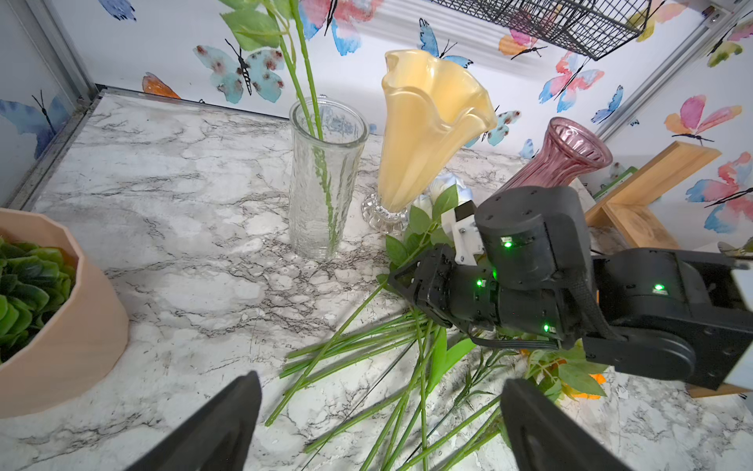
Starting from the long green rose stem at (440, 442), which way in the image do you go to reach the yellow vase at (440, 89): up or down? up
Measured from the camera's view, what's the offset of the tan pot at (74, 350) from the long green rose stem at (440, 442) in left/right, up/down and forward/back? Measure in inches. left 12.3 inches, up 5.2 inches and back 3.5 inches
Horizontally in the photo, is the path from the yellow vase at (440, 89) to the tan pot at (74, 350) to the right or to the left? left
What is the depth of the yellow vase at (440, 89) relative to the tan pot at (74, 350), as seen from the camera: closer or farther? farther
